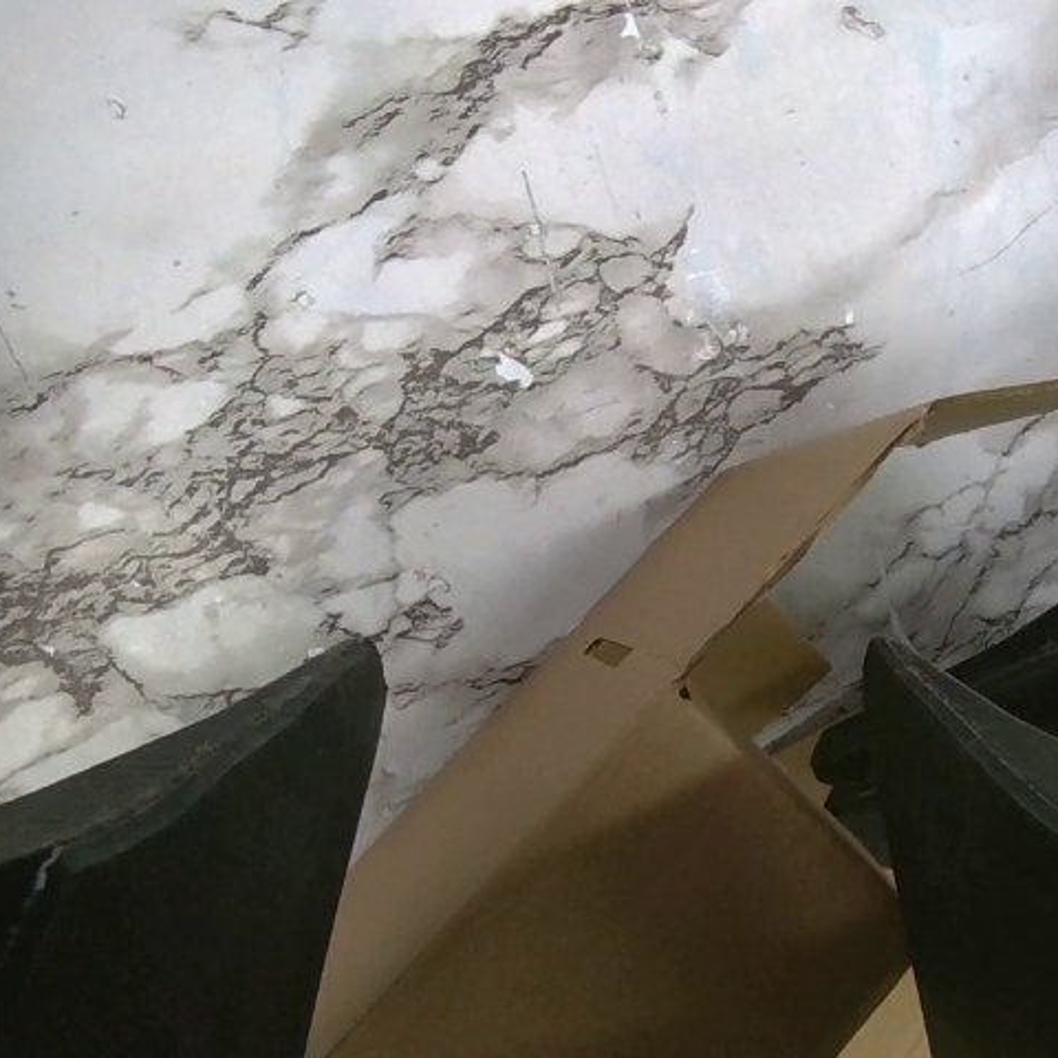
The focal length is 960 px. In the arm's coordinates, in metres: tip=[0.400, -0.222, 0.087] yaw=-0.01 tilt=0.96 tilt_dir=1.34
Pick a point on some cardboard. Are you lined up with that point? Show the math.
Cardboard: pixel (613, 902)
Going straight down, the gripper lands at: (619, 661)
Gap right in the image ≈ -0.008 m
Gap up in the image ≈ -0.028 m
Image right, in the arm's axes = (cos(yaw), sin(yaw)) = (cos(-0.01), sin(-0.01)) = (1.000, -0.010)
Image up, in the arm's axes = (-sin(yaw), cos(yaw)) = (0.010, 1.000)
Move = gap right × image right + gap up × image up = -0.008 × (1.000, -0.010) + (-0.028) × (0.010, 1.000) = (-0.008, -0.028) m
Goal = tip + move = (0.400, -0.222) + (-0.008, -0.028) = (0.392, -0.250) m
Length of the move = √((-0.008)² + (-0.028)²) = 0.029 m
Lined up (within 0.02 m)? 0.029 ≥ 0.02, so no
